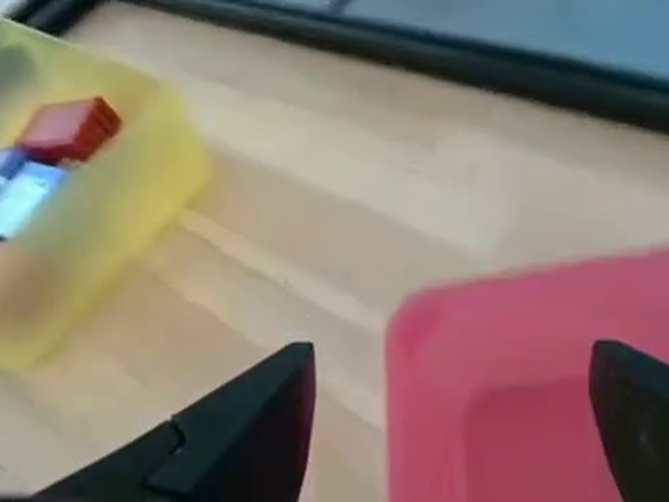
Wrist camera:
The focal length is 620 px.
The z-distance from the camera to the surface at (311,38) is 0.44 meters.
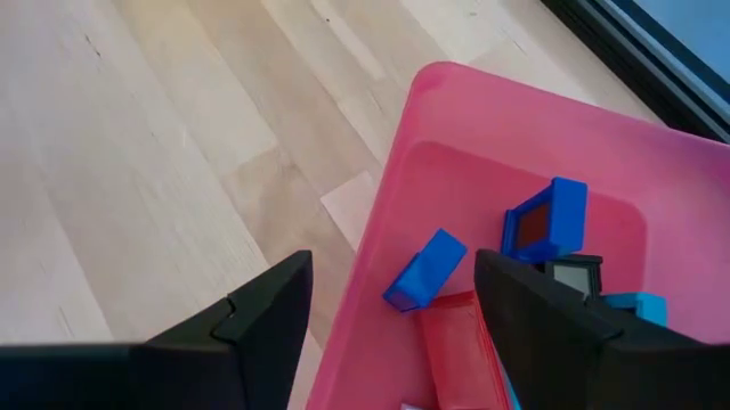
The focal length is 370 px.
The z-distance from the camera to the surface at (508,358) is 0.09 meters.
